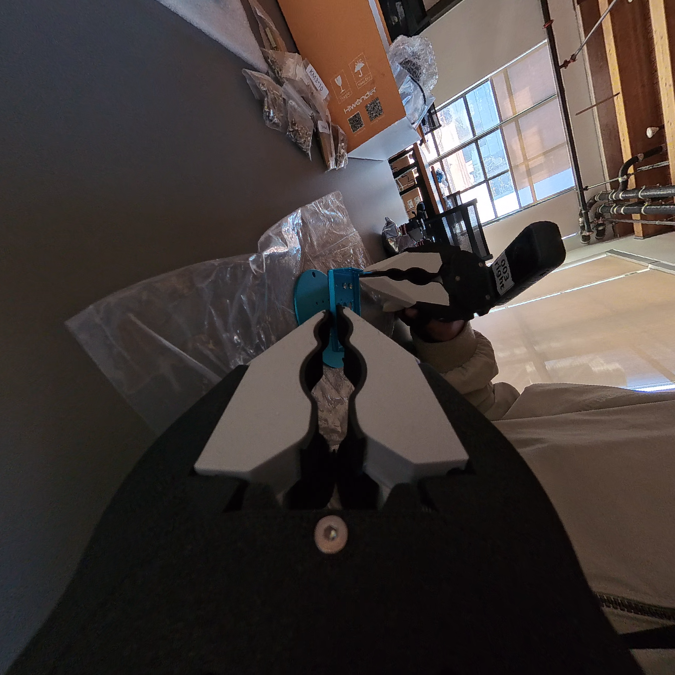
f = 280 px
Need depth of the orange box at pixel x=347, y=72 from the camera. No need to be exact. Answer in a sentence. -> It's 32cm away.
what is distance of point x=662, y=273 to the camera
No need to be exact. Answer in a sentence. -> Point x=662, y=273 sits about 324cm away.
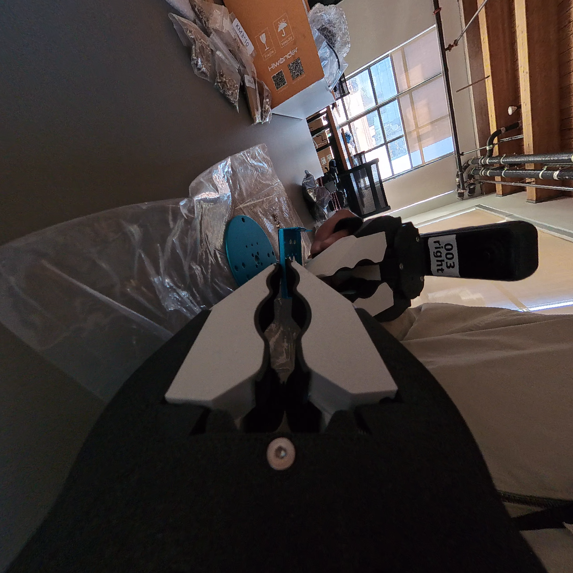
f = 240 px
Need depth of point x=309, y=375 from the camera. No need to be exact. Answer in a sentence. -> It's 7cm away.
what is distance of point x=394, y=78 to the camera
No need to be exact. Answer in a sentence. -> Point x=394, y=78 sits about 498cm away.
